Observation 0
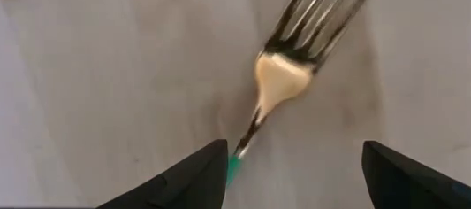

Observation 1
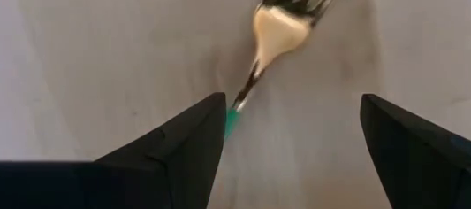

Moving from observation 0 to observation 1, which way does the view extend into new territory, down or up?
Down

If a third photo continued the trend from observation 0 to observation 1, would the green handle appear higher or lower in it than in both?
Higher

